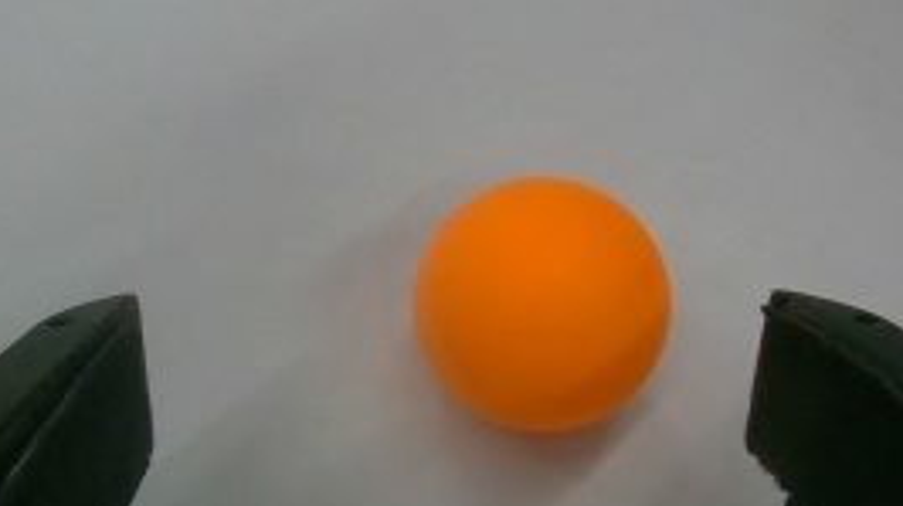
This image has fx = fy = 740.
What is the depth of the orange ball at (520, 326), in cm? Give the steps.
Real size ~ 3.7 cm
Edge pixels: (454, 393), (631, 215)
Apparent size = sqrt((631 - 454)**2 + (393 - 215)**2) = 251 px
Depth = focal length * real size / apparent size = 740 * 3.7 / 251 = 10.9 cm
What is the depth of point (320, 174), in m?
0.152
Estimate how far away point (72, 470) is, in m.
0.074
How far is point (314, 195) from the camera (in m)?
0.150
